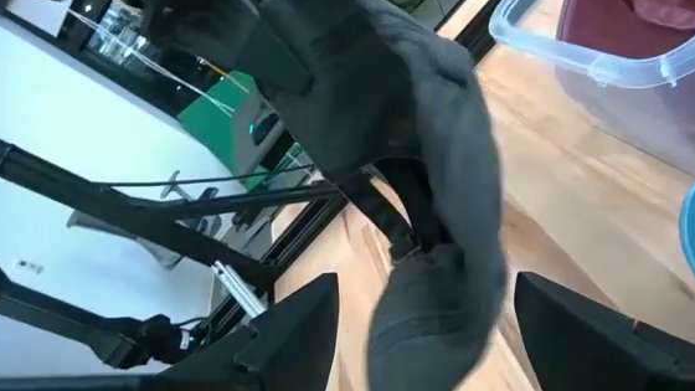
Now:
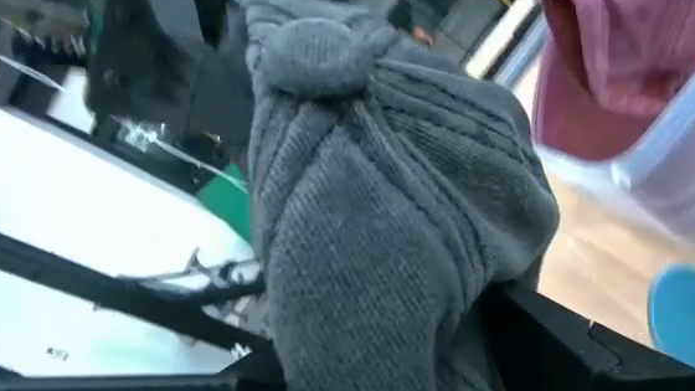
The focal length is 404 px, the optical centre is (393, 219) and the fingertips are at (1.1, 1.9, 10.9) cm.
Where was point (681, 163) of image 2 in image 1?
out of view
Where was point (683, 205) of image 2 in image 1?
out of view
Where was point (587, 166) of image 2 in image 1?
[626, 62]
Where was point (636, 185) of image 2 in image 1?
[681, 86]
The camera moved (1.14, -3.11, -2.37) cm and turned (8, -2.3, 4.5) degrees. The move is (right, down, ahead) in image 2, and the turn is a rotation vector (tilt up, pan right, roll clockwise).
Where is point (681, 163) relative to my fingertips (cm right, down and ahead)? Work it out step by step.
Same point in image 1: out of view, so can't triangulate
Depth by eye: about 22.8 cm
Right of the camera: about 16.5 cm
Down from the camera: about -3.2 cm
Offset = (right, down, depth) - fingertips = (16.5, -3.2, 22.8) - (1.1, 1.9, 10.9) = (15.4, -5.1, 11.9) cm
Between the fingers? no
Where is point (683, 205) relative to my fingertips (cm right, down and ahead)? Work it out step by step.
Same point in image 1: out of view, so can't triangulate
Depth by eye: about 25.5 cm
Right of the camera: about 18.5 cm
Down from the camera: about -0.9 cm
Offset = (right, down, depth) - fingertips = (18.5, -0.9, 25.5) - (1.1, 1.9, 10.9) = (17.4, -2.8, 14.6) cm
Between the fingers? no
